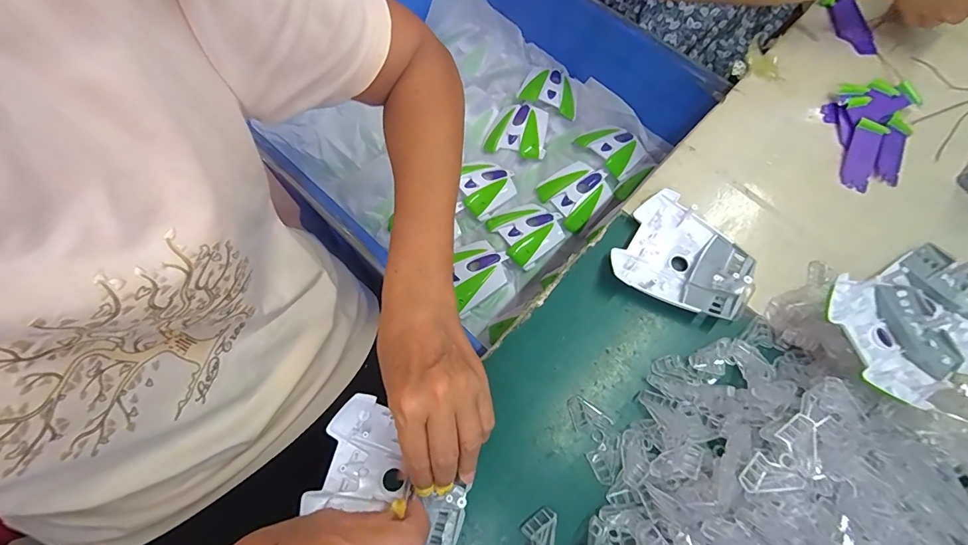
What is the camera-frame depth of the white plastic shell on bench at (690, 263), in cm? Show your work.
Edges: (632, 215), (754, 286)
Real span parallel to the image plane: about 12.6 cm
Span in pixels = sqrt((754 - 632)^2 + (286 - 215)^2) = 141 px
Focal length: about 430 px
Depth = focal length * real span / span in pixels = 430 * 12.6 / 141 = 38.4 cm
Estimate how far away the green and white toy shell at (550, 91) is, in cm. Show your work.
Edges: (519, 90), (575, 113)
Real span parallel to the image plane: about 9.7 cm
Span in pixels = sqrt((575 - 519)^2 + (113 - 90)^2) = 61 px
Depth = focal length * real span / span in pixels = 430 * 9.7 / 61 = 68.4 cm
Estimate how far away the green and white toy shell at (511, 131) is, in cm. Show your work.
Edges: (488, 132), (546, 132)
Real span parallel to the image plane: about 9.1 cm
Span in pixels = 546 - 488 = 58 px
Depth = focal length * real span / span in pixels = 430 * 9.1 / 58 = 67.5 cm
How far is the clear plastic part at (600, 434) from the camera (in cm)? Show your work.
Edges: (576, 395), (612, 484)
Real span parallel to the image plane: about 7.5 cm
Span in pixels = sqrt((612 - 576)^2 + (484 - 395)^2) = 96 px
Depth = focal length * real span / span in pixels = 430 * 7.5 / 96 = 33.6 cm
